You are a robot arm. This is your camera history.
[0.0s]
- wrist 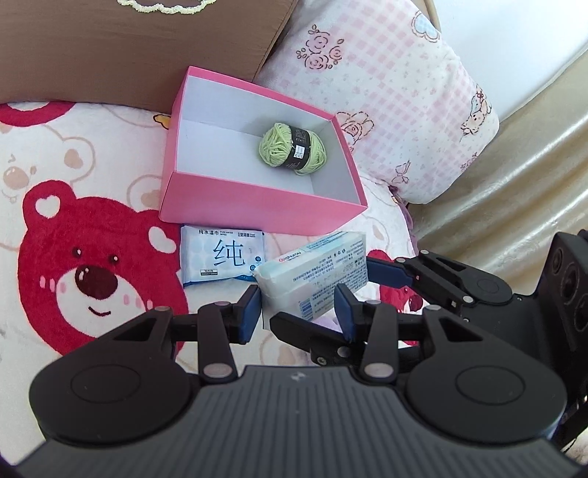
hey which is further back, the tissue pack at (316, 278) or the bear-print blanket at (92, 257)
bear-print blanket
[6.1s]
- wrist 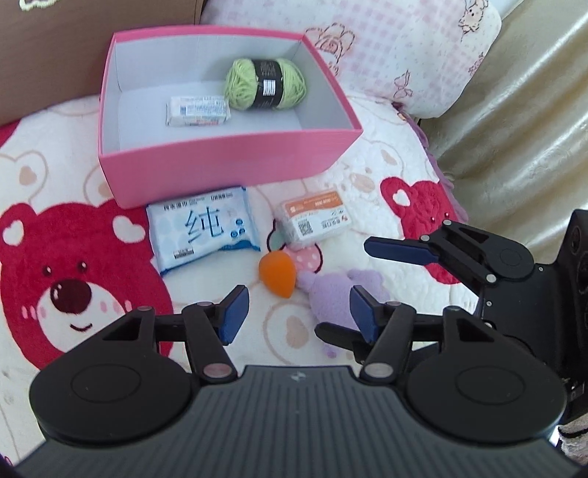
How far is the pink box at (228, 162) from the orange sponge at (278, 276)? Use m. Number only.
0.134
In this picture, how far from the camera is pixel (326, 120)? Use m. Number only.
0.372
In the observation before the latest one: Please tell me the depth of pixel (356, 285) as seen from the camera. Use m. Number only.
0.174
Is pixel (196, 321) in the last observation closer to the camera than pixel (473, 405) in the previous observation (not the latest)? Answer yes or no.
No.
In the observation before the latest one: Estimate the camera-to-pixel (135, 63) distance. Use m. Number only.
0.305
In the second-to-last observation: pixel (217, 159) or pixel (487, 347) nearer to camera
pixel (487, 347)
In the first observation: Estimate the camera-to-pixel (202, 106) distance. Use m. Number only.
0.417
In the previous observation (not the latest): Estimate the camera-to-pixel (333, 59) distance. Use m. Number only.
0.409
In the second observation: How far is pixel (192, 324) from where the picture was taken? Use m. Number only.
0.083
